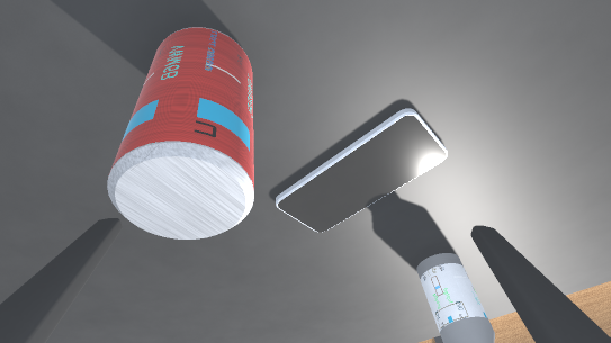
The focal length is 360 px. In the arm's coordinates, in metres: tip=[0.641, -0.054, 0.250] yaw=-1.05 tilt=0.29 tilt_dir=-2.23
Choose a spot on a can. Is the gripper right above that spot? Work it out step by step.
Can: pixel (189, 140)
Where the gripper would land: (271, 7)
Offset right in the picture: about -0.040 m
Offset up in the picture: about -0.011 m
Picture right, in the arm's axes = (cos(yaw), sin(yaw)) = (cos(-1.05), sin(-1.05)) = (0.498, -0.867)
Picture up, in the arm's axes = (-sin(yaw), cos(yaw)) = (0.867, 0.498)
Move = offset right * picture right + offset up * picture up = -0.040 * (0.498, -0.867) + (-0.011) * (0.867, 0.498) = (-0.029, 0.029) m
New position = tip + move = (0.641, -0.054) + (-0.029, 0.029) = (0.612, -0.025) m
Distance to move = sqrt((-0.029)^2 + 0.029^2) = 0.041 m
Lined up (within 0.02 m)? 0.041 >= 0.02, so no
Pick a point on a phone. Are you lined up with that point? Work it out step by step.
Phone: pixel (364, 172)
Where the gripper would land: (271, 7)
Offset right in the picture: about 0.079 m
Offset up in the picture: about -0.144 m
Picture right, in the arm's axes = (cos(yaw), sin(yaw)) = (cos(-1.05), sin(-1.05)) = (0.498, -0.867)
Picture up, in the arm's axes = (-sin(yaw), cos(yaw)) = (0.867, 0.498)
Move = offset right * picture right + offset up * picture up = 0.079 * (0.498, -0.867) + (-0.144) * (0.867, 0.498) = (-0.086, -0.140) m
New position = tip + move = (0.641, -0.054) + (-0.086, -0.140) = (0.555, -0.194) m
Distance to move = sqrt((-0.086)^2 + (-0.140)^2) = 0.164 m
Lined up (within 0.02 m)? 0.164 >= 0.02, so no
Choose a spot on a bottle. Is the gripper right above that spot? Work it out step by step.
Bottle: pixel (459, 316)
Where the gripper would land: (271, 7)
Offset right in the picture: about 0.196 m
Offset up in the picture: about -0.310 m
Picture right, in the arm's axes = (cos(yaw), sin(yaw)) = (cos(-1.05), sin(-1.05)) = (0.498, -0.867)
Picture up, in the arm's axes = (-sin(yaw), cos(yaw)) = (0.867, 0.498)
Move = offset right * picture right + offset up * picture up = 0.196 * (0.498, -0.867) + (-0.310) * (0.867, 0.498) = (-0.171, -0.324) m
New position = tip + move = (0.641, -0.054) + (-0.171, -0.324) = (0.470, -0.378) m
Distance to move = sqrt((-0.171)^2 + (-0.324)^2) = 0.366 m
Lined up (within 0.02 m)? 0.366 >= 0.02, so no
